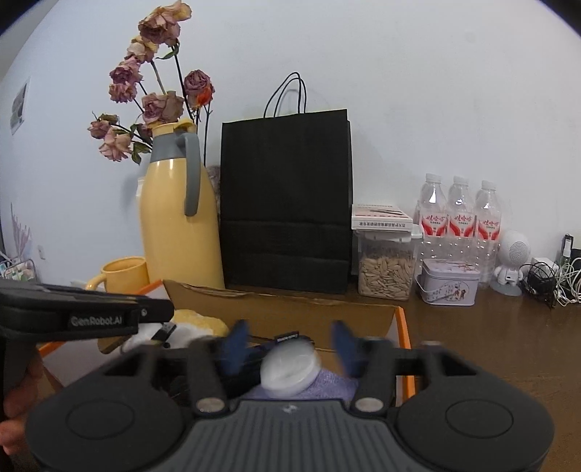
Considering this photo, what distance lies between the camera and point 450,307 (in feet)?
1.33

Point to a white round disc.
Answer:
(289, 369)

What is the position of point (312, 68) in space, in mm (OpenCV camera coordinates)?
(47, -422, 479)

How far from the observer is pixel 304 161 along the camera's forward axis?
44.4cm

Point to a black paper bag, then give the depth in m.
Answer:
[287, 203], 0.475 m

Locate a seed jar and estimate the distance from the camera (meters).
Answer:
[385,269], 0.436 meters

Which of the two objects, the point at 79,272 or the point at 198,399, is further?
the point at 79,272

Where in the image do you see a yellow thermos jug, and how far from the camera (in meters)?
(174,218), 0.384 meters

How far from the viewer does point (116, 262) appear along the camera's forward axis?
1.493ft

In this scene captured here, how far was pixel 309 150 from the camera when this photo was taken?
0.43 meters

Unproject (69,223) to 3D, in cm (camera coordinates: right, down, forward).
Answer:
(-95.8, -16.4, 86.5)

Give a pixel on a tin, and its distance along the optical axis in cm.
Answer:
[449, 287], 40.4 cm

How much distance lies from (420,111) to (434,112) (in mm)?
30

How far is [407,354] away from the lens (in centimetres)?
8.3

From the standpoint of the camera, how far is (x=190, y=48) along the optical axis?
0.53 meters

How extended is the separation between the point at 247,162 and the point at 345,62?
31.4cm

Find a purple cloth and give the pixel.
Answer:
(327, 389)

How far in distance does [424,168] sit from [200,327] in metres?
0.50

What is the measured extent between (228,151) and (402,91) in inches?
15.06

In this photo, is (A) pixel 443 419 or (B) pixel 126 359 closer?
(A) pixel 443 419

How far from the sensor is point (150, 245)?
0.41 m

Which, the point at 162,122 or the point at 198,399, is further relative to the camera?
the point at 162,122

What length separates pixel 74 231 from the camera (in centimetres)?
86.3
